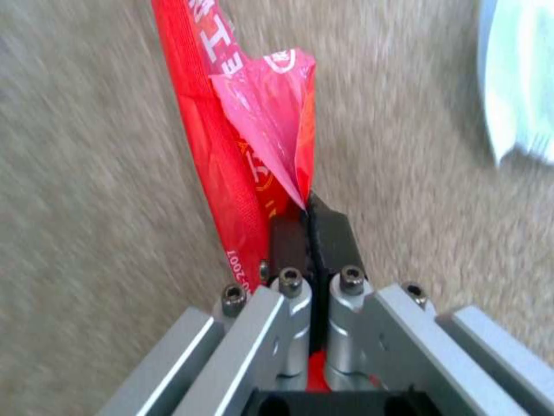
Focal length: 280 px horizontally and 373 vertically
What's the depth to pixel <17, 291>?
141 millimeters

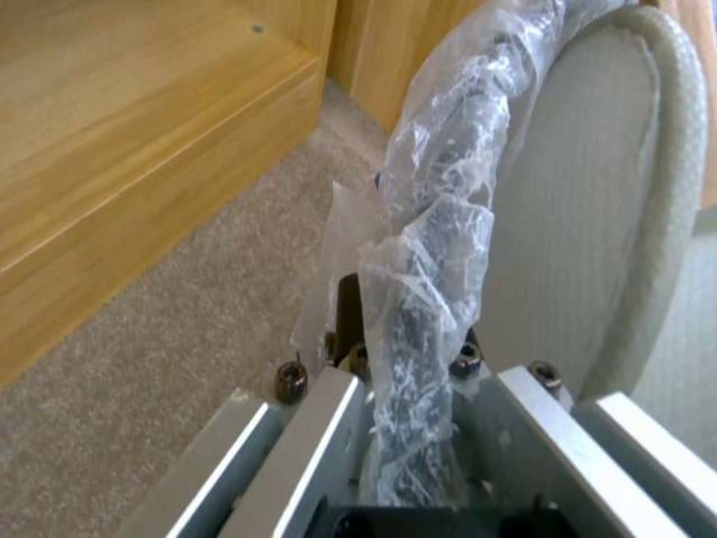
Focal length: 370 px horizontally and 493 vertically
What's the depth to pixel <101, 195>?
278 millimeters

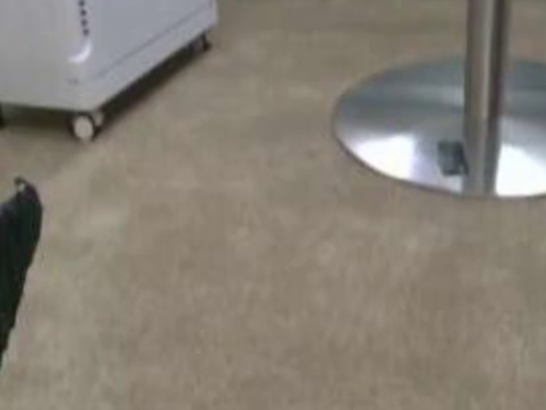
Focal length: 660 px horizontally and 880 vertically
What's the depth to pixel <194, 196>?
1082 millimeters

